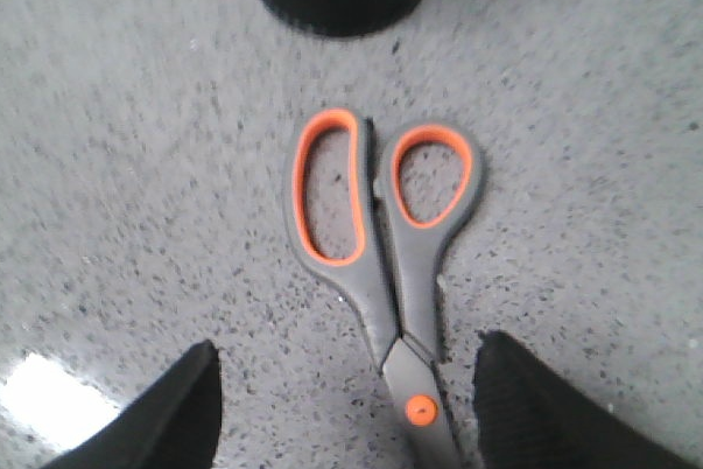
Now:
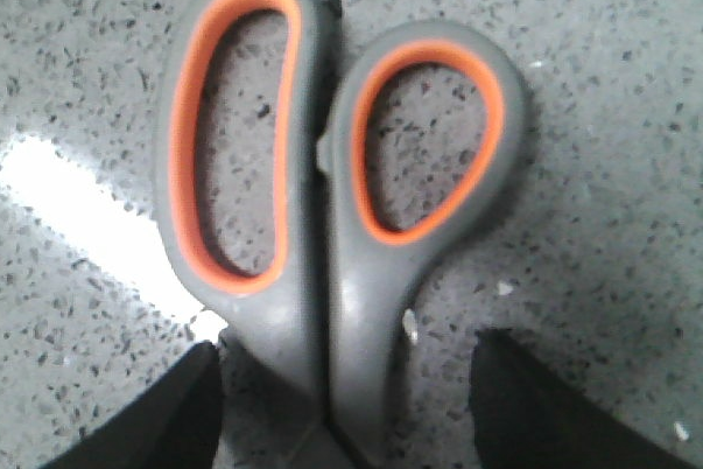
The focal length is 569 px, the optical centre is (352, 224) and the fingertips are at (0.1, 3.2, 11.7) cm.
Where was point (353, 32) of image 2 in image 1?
[382, 134]
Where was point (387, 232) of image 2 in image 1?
[419, 224]
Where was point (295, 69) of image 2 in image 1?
[356, 148]
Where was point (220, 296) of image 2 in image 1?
[327, 268]
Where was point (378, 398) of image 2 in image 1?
[431, 320]
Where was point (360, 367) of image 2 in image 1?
[417, 301]
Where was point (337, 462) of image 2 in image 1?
[412, 361]
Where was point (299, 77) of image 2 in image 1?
[359, 152]
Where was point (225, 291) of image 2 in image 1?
[330, 264]
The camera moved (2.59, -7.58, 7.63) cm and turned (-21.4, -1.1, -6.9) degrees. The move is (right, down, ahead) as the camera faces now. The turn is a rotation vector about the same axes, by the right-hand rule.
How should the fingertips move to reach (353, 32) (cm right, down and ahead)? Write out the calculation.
Match in image 1: (382, 134)
Lens distortion: small
Corrected for the turn = (382, 134) rotated by (21.4, 1.1, 6.9) degrees = (424, -103)
Parallax in y = -103 - 32 = -135 px
Pixels from centre = -103 - 224 = -327 px
Depth = (focal length * move down - pixels from centre * move ahead) / parallax = (569 * (-7.58) - (-327) * 7.63) / (-135) = (-4313.02 - (-2495.01)) / (-135) = -1818.01 / (-135) = 13.5 cm
Right of the camera = (x - centre x) * depth / focal length = (353 - 352) * 13.5 / 569 = 0.0 cm
Down from the camera = (y - centre y) * depth / focal length = (32 - 224) * 13.5 / 569 = -4.6 cm
From the fingertips = (right, down, depth) - fingertips = (0.0, -4.6, 13.5) - (0.1, 3.2, 11.7) = (-0.1, -7.8, 1.8) cm
Between the fingers? no
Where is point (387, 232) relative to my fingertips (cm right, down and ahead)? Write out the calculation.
Match in image 1: (419, 224)
Lens distortion: small
Corrected for the turn = (419, 224) rotated by (21.4, 1.1, 6.9) degrees = (448, 11)
Parallax in y = 11 - 232 = -221 px
Pixels from centre = 11 - 224 = -213 px
Depth = (focal length * move down - pixels from centre * move ahead) / parallax = (569 * (-7.58) - (-213) * 7.63) / (-221) = (-4313.02 - (-1625.19)) / (-221) = -2687.83 / (-221) = 12.2 cm
Right of the camera = (x - centre x) * depth / focal length = (387 - 352) * 12.2 / 569 = 0.8 cm
Down from the camera = (y - centre y) * depth / focal length = (232 - 224) * 12.2 / 569 = 0.2 cm
From the fingertips = (right, down, depth) - fingertips = (0.8, 0.2, 12.2) - (0.1, 3.2, 11.7) = (0.7, -3.0, 0.5) cm
Between the fingers? no
